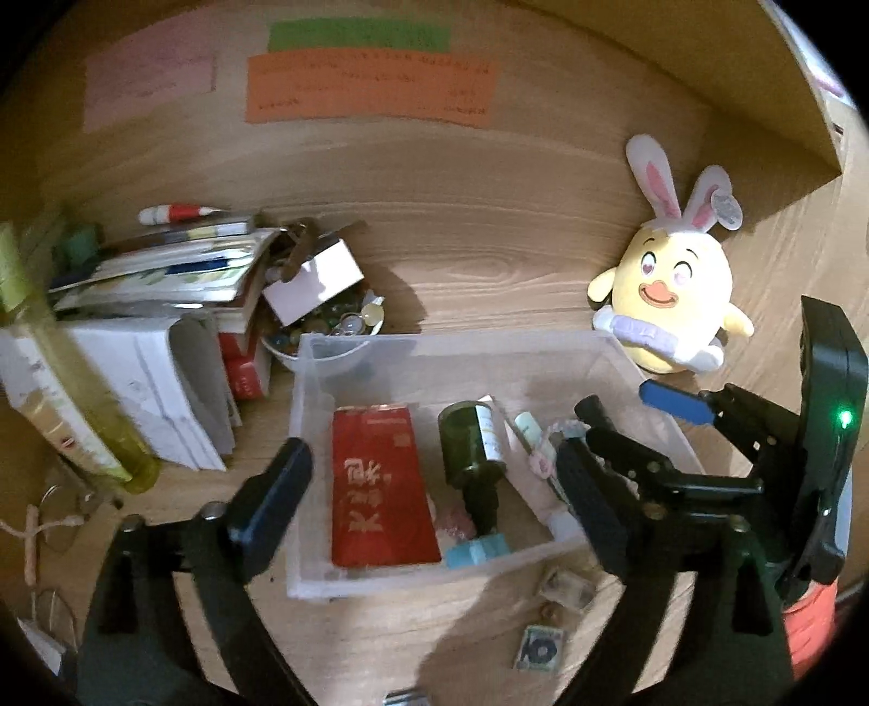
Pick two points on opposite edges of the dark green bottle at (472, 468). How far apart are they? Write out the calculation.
True span ≈ 3.9 cm
Edges: (445, 475), (504, 462)
Span in pixels = √((504 - 445)² + (475 - 462)²) = 60 px
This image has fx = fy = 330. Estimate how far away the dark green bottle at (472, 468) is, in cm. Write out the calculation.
Distance from the camera = focal length × true span / span in pixels = 330 × 3.9 / 60 = 21.4 cm
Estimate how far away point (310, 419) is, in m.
0.195
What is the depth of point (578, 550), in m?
0.196
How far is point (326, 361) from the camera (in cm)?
23.2
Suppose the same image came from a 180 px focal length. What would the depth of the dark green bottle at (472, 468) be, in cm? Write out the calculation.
Distance from the camera = focal length × true span / span in pixels = 180 × 3.9 / 60 = 11.7 cm
